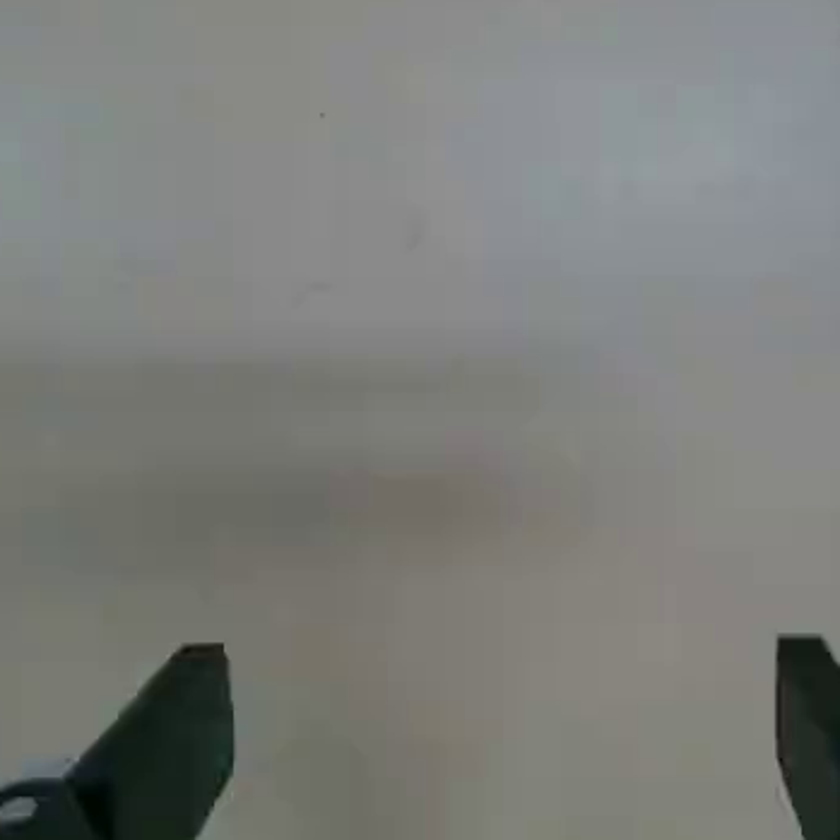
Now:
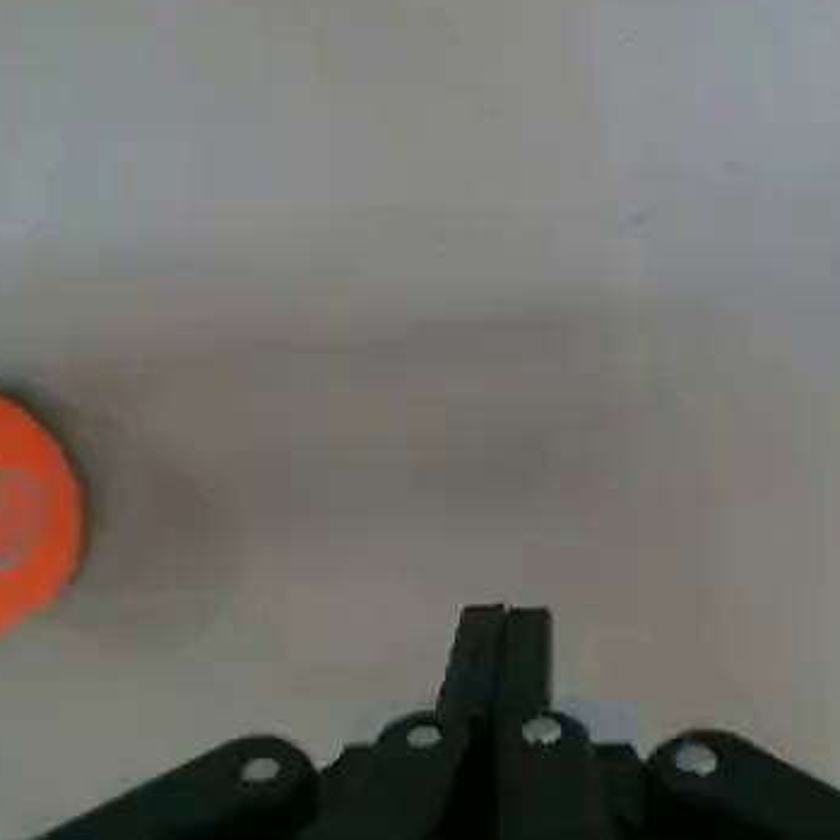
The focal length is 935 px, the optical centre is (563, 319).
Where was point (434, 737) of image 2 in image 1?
on the gripper
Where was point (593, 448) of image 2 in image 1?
[247, 511]
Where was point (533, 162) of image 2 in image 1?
[214, 223]
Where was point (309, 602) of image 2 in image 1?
out of view
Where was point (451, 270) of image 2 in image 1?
[120, 319]
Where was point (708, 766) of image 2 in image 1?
on the gripper
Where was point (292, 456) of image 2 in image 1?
out of view
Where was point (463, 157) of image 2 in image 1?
[144, 209]
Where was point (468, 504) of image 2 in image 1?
[113, 557]
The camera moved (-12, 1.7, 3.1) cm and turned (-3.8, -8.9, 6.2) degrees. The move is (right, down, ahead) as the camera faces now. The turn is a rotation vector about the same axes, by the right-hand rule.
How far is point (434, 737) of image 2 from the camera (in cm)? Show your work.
In image 1: it moves with the camera, so can't triangulate
Depth ≈ 10.9 cm
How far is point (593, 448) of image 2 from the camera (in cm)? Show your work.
In image 1: (247, 511)
Lens distortion: small
Corrected for the turn = (247, 511) rotated by (3.8, 8.9, -6.2) degrees = (422, 465)
Shift in x = 422 - 593 = -171 px
Pixels from centre = 422 - 563 = -141 px
Depth = (focal length · move right - pixels from centre · move ahead) / shift = (935 · (-12) - (-141) · 3.1) / (-171) = (-11220 - (-437.1)) / (-171) = -10782.9 / (-171) = 63.1 cm
